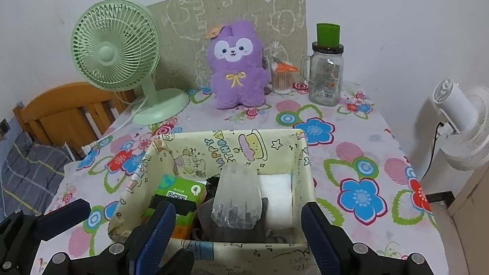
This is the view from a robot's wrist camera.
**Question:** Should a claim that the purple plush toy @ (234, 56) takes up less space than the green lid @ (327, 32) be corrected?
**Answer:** yes

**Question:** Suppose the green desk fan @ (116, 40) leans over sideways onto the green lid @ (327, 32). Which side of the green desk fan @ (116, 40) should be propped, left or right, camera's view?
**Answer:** right

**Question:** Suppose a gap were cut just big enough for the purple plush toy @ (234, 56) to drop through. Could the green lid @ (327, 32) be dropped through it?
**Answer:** yes

